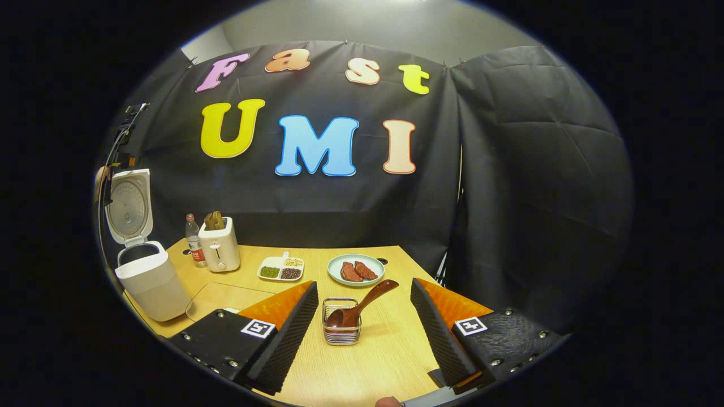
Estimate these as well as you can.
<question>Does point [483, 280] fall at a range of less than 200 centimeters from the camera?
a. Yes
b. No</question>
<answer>a</answer>
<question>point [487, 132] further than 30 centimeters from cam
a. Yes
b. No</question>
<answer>a</answer>
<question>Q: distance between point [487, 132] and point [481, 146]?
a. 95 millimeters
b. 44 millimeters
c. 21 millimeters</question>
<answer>a</answer>
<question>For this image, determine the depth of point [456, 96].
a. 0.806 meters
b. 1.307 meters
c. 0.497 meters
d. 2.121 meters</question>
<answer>a</answer>
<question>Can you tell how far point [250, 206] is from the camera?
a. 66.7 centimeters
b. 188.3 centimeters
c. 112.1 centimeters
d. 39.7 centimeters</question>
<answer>a</answer>
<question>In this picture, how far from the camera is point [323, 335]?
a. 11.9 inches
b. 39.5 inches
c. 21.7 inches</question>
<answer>a</answer>
